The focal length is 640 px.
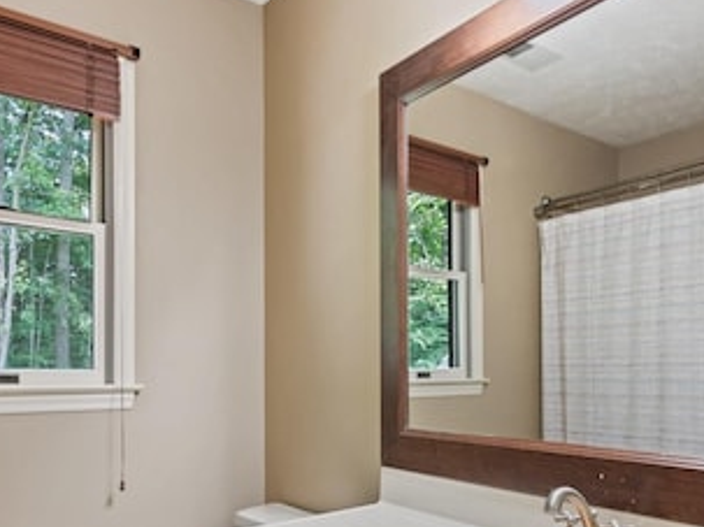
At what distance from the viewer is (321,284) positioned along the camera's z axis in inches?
86.5

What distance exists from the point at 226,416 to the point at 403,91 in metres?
1.34

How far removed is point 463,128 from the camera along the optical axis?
1672 mm

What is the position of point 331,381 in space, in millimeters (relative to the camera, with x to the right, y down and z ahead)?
(-60, 403, 2106)

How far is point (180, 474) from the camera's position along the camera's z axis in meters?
2.27

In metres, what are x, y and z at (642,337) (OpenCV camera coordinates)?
(0.58, 0.15, 1.21)

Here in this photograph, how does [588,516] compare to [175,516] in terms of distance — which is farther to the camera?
[175,516]

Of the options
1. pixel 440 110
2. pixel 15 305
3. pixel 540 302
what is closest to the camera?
pixel 540 302

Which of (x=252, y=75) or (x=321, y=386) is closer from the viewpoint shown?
(x=321, y=386)

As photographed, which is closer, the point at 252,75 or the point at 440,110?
the point at 440,110

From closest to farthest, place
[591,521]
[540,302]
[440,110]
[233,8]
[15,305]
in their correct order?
1. [591,521]
2. [540,302]
3. [440,110]
4. [15,305]
5. [233,8]

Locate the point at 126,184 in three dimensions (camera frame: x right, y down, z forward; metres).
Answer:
(-0.74, -0.25, 2.29)

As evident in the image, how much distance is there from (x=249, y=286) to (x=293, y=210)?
0.36m

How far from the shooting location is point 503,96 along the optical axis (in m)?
1.56

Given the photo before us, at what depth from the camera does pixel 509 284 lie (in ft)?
4.91

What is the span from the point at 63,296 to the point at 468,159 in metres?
1.41

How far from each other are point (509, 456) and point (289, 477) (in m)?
1.14

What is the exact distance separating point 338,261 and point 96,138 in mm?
943

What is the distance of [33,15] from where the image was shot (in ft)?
7.29

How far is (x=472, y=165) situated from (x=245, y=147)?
46.6 inches

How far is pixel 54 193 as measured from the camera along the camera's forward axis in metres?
2.26

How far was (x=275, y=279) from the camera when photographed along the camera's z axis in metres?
2.48

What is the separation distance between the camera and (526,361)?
4.65ft
